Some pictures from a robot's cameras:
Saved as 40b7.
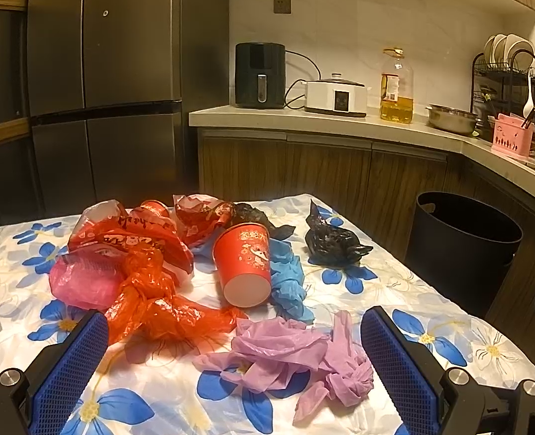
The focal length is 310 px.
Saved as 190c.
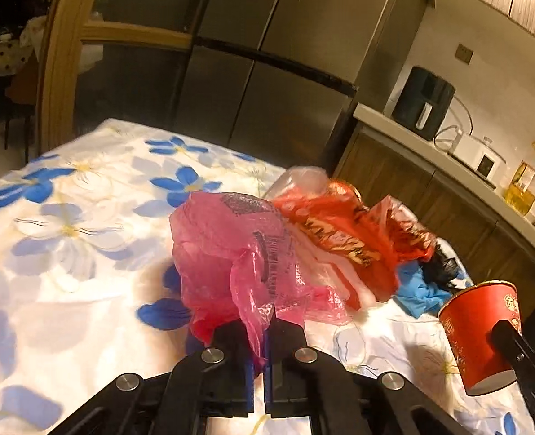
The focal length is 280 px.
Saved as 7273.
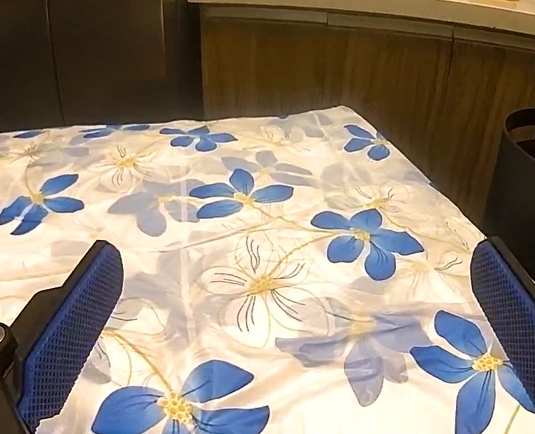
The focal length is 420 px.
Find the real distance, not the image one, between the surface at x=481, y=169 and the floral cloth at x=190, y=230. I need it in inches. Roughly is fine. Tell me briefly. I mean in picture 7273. Around 35 inches.
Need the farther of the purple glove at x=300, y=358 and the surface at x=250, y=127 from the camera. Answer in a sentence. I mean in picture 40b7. The surface at x=250, y=127 is the farther one.
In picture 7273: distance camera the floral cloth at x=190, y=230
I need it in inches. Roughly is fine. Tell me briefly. Close to 15 inches.
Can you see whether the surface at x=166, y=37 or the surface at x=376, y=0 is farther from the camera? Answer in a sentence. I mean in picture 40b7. That's the surface at x=376, y=0.
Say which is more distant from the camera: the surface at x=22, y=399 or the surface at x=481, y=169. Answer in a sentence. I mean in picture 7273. The surface at x=481, y=169 is more distant.
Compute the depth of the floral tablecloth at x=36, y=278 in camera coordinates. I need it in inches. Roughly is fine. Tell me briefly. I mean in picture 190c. Around 5 inches.
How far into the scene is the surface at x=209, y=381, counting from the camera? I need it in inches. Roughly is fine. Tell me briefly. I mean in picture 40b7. Close to 9 inches.
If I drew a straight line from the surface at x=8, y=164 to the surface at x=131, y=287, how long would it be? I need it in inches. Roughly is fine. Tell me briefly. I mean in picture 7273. Around 11 inches.
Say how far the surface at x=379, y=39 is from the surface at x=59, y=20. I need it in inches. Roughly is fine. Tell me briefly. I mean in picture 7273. Straight line: 32 inches.
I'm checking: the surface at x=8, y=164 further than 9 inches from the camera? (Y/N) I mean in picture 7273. Y
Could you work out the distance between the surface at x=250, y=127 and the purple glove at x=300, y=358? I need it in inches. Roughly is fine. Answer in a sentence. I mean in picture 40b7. My estimate is 35 inches.
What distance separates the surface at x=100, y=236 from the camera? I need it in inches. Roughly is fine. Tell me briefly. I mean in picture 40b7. 11 inches.
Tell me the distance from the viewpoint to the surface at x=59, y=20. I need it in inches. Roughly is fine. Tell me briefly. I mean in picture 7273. Depth: 36 inches.
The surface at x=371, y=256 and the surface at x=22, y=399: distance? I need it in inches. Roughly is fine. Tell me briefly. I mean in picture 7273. About 12 inches.
